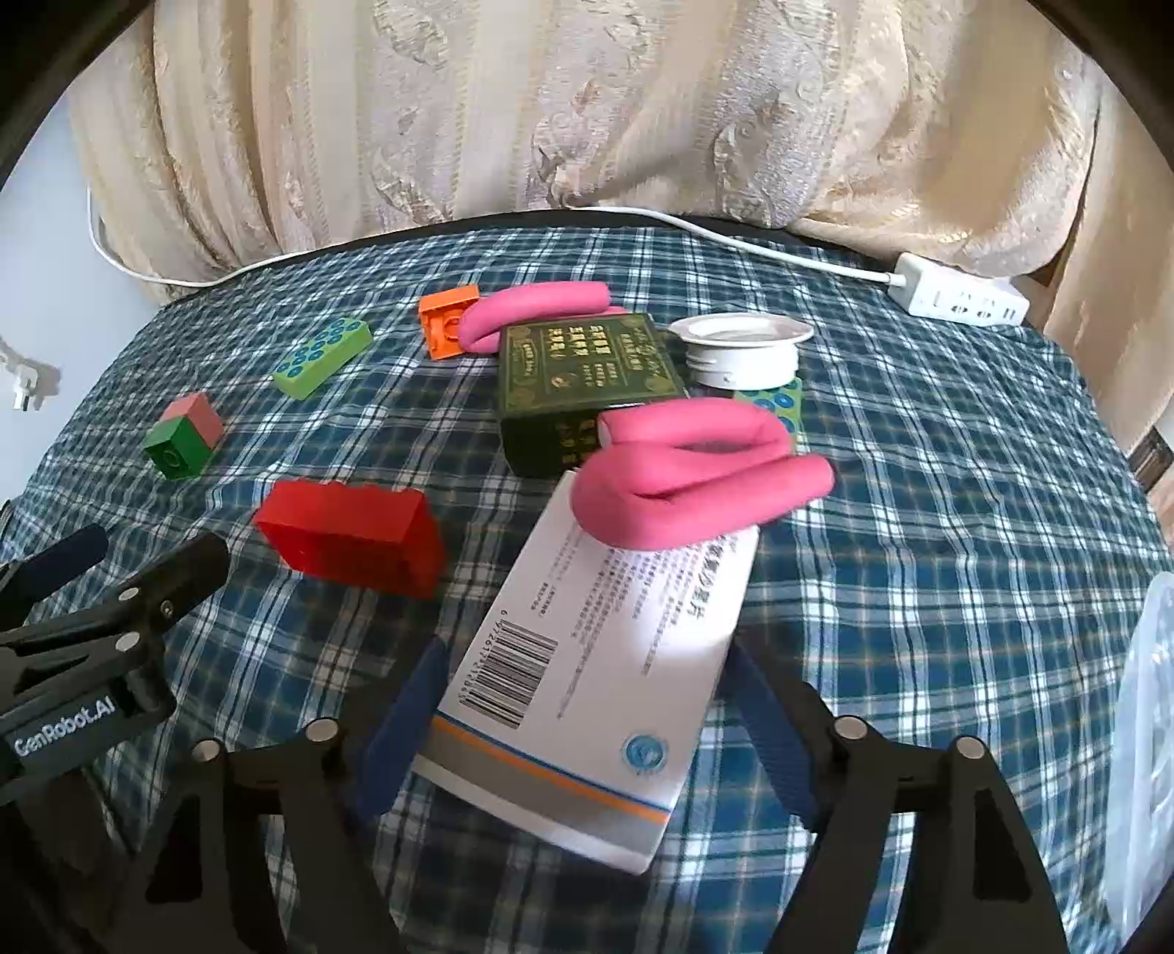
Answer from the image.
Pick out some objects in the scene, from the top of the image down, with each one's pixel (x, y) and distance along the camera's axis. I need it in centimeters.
orange toy block: [440, 313]; 20.5 cm
pink foam tube: [479, 327]; 18.2 cm
green toy block: [306, 367]; 20.4 cm
dark green box: [555, 377]; 15.5 cm
pink foam tube: [640, 492]; 11.6 cm
red toy block: [377, 538]; 11.8 cm

